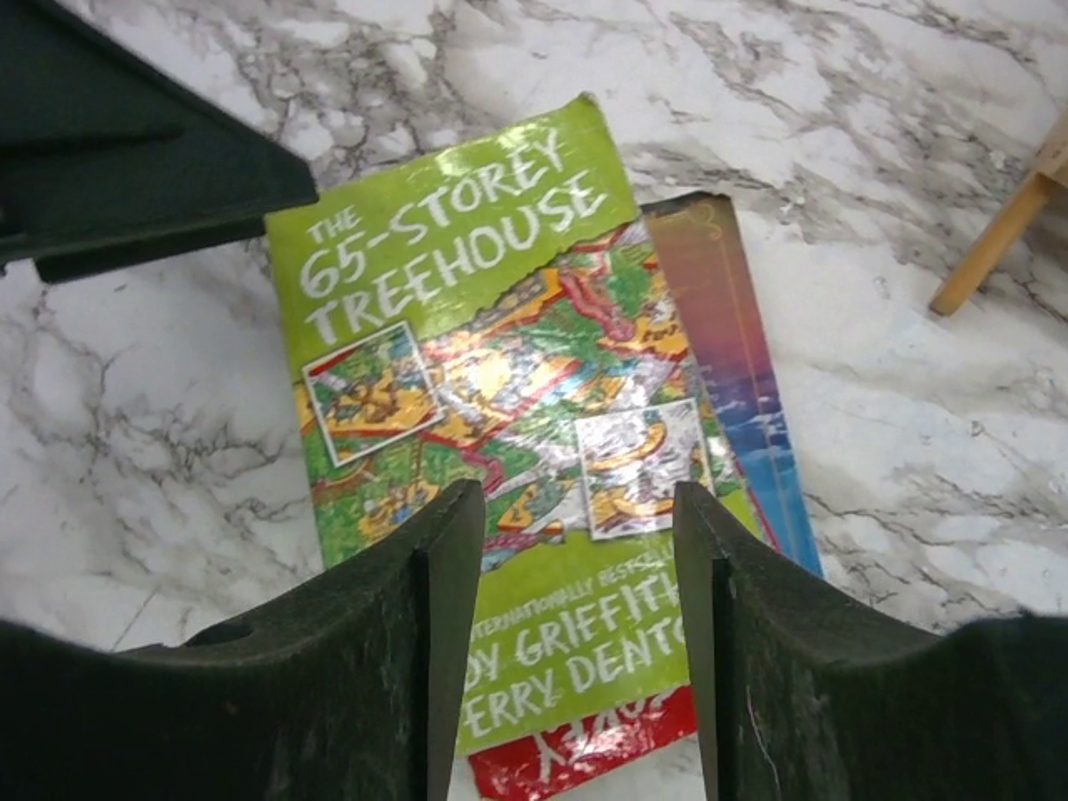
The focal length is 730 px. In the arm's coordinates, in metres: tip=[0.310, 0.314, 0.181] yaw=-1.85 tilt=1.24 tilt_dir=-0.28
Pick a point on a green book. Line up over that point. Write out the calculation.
Green book: pixel (491, 359)
Spot straight below the gripper: (581, 552)
Offset right in the image ≈ -0.030 m
Offset up in the image ≈ 0.063 m
Image right, in the arm's axes = (cos(yaw), sin(yaw)) = (cos(-1.85), sin(-1.85)) = (-0.276, -0.961)
Image up, in the arm's axes = (-sin(yaw), cos(yaw)) = (0.961, -0.276)
Move = offset right × image right + offset up × image up = -0.030 × (-0.276, -0.961) + 0.063 × (0.961, -0.276) = (0.069, 0.011) m
Goal = tip + move = (0.310, 0.314) + (0.069, 0.011) = (0.379, 0.325) m
Length of the move = √(0.069² + 0.011²) = 0.070 m
Lined up to begin with (within 0.02 m)? 0.070 ≥ 0.02, so no
